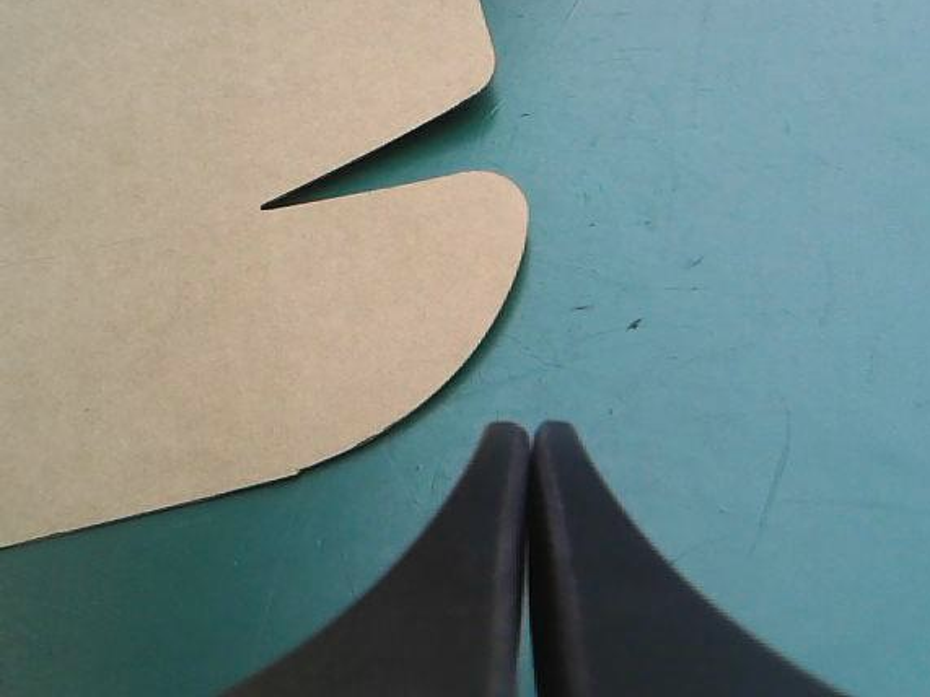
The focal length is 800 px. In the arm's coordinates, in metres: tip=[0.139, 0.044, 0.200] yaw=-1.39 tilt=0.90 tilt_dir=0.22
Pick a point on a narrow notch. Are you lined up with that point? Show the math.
Narrow notch: at (328, 197)
Spot straight below the gripper: (538, 604)
Gap right in the picture: about -0.079 m
Gap up in the picture: about 0.140 m
Picture right, in the arm's axes = (cos(yaw), sin(yaw)) = (cos(-1.39), sin(-1.39)) = (0.180, -0.984)
Picture up, in the arm's axes = (-sin(yaw), cos(yaw)) = (0.984, 0.180)
Move = gap right * picture right + gap up * picture up = -0.079 * (0.180, -0.984) + 0.140 * (0.984, 0.180) = (0.124, 0.103) m
New position = tip + move = (0.139, 0.044) + (0.124, 0.103) = (0.263, 0.147) m
Distance to move = sqrt(0.124^2 + 0.103^2) = 0.161 m
Lined up (within 0.02 m)? 0.161 >= 0.02, so no
